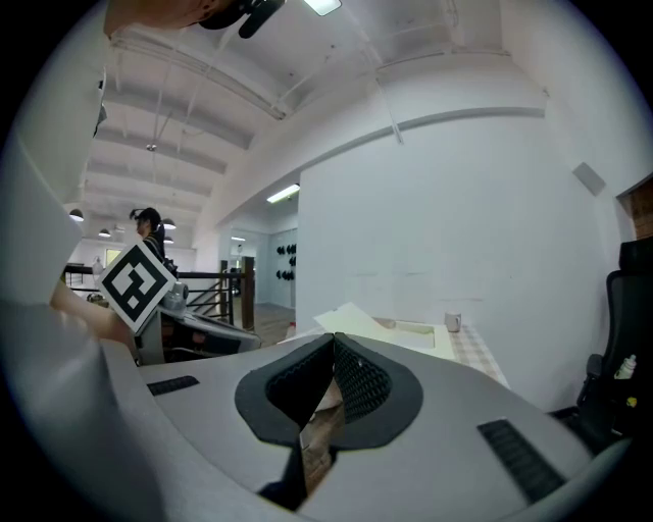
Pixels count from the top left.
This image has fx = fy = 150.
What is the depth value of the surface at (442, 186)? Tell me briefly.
About 76.9 cm from the camera.
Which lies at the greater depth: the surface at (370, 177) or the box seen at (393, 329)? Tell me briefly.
The surface at (370, 177) is deeper.
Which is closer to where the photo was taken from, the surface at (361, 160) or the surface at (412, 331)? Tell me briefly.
The surface at (412, 331) is nearer the lens.
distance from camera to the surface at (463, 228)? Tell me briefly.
It's about 69.6 cm away.
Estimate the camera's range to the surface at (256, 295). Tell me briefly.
Around 486.9 cm.
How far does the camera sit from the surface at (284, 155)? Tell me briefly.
Depth: 169.3 cm.
